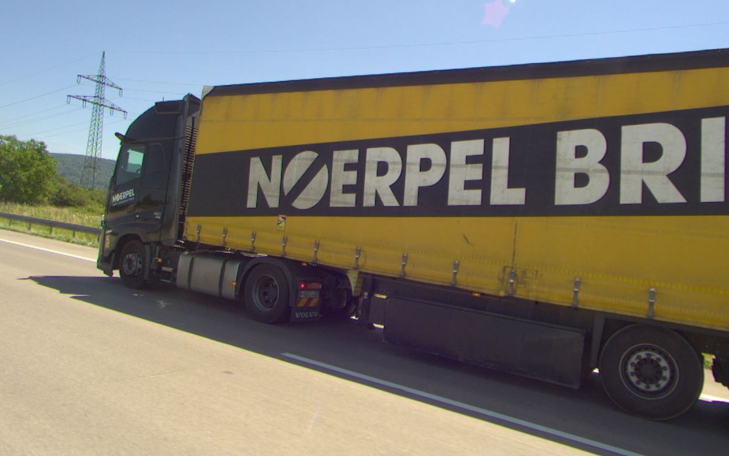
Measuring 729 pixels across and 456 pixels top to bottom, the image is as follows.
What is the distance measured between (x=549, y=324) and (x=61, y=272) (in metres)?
11.1

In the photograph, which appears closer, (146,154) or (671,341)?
(671,341)

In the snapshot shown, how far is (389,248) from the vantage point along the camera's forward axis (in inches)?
293

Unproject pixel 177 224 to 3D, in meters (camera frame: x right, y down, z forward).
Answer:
(-3.57, -0.05, 10.06)

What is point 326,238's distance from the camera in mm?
8058

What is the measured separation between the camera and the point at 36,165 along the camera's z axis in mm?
57129

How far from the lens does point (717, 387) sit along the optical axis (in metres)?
5.26

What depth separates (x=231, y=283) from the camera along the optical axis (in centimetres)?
920

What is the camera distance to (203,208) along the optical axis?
9.71 metres

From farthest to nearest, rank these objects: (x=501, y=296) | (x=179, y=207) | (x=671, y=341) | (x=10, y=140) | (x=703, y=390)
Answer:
(x=10, y=140) > (x=179, y=207) > (x=501, y=296) > (x=671, y=341) > (x=703, y=390)

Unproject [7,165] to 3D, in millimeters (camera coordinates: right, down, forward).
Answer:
(-37598, -6309, 56478)

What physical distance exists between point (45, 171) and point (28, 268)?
169ft

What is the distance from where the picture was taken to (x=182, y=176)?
10.3m

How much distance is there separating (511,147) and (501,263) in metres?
1.44

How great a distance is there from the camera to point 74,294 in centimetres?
937

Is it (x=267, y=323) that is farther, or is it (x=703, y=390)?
(x=267, y=323)

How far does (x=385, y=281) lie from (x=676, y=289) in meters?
3.95

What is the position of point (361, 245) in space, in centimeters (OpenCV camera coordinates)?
(-4, 25, 766)

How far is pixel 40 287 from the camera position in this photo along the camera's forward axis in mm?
9758

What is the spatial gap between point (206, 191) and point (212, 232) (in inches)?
29.3

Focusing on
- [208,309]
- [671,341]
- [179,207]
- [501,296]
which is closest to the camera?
[671,341]

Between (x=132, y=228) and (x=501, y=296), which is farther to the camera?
(x=132, y=228)

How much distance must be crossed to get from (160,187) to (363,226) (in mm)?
4747
